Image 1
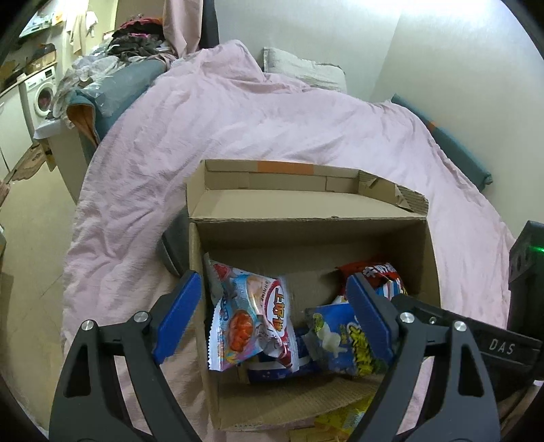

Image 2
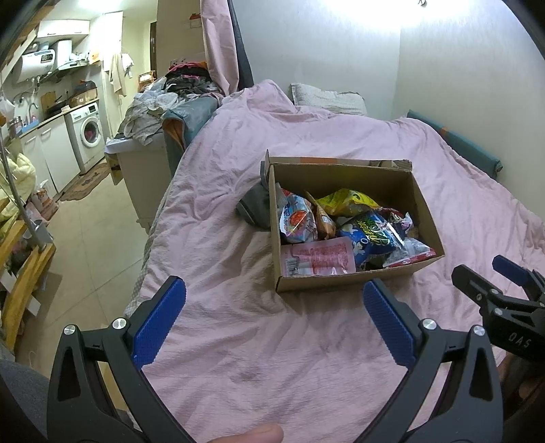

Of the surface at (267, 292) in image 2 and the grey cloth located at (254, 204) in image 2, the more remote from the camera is the grey cloth located at (254, 204) in image 2.
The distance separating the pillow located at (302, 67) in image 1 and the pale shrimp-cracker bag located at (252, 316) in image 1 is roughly 1491 millimeters.
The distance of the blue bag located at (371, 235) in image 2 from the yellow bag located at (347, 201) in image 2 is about 65 millimeters.
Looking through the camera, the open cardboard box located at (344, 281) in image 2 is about 277 millimeters away.
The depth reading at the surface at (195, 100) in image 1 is 488 millimeters.
